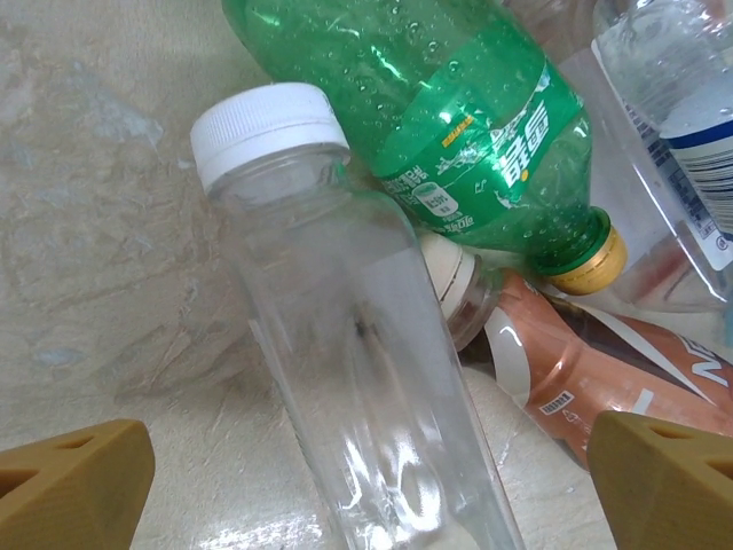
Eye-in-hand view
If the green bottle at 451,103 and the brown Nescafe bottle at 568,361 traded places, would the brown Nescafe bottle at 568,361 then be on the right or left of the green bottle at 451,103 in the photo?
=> left
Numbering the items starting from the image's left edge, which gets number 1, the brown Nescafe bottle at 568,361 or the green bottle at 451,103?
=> the green bottle
